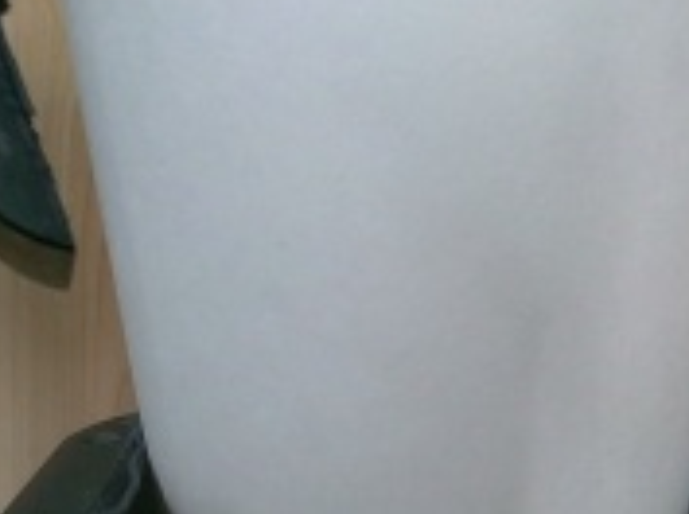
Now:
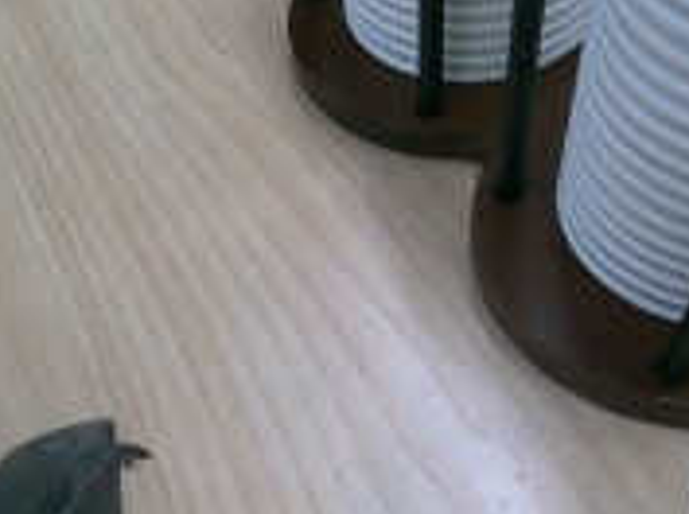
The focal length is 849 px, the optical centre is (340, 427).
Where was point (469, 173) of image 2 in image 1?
out of view
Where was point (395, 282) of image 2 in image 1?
out of view
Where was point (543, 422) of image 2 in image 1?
out of view
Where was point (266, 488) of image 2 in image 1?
out of view
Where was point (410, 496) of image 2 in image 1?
out of view
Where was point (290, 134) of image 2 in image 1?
hidden
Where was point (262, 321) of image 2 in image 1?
out of view
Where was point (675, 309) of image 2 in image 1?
out of view
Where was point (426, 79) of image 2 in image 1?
out of view
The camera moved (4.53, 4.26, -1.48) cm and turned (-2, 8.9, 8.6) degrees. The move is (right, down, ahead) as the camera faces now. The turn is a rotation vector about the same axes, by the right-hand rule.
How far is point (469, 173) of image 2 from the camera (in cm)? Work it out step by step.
Same point in image 1: out of view, so can't triangulate
Depth ≈ 23.7 cm
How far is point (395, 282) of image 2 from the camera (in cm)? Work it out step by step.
Same point in image 1: out of view, so can't triangulate
Depth ≈ 22.1 cm
